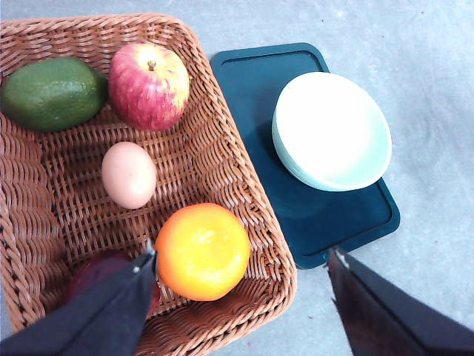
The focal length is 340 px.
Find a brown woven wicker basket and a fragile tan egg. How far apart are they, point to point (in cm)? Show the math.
Brown woven wicker basket: pixel (44, 214), depth ~ 27.1 cm
Fragile tan egg: pixel (129, 175), depth ~ 27.7 cm
Gap across the image ~ 7.2 cm
Depth gap = 27.7 - 27.1 = 0.6 cm
Total distance = sqrt(gap across the image**2 + depth gap**2) = sqrt(7.2**2 + 0.6**2) = 7.2 cm
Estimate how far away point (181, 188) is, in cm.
33.2
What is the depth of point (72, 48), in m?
0.31
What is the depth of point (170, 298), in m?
0.30
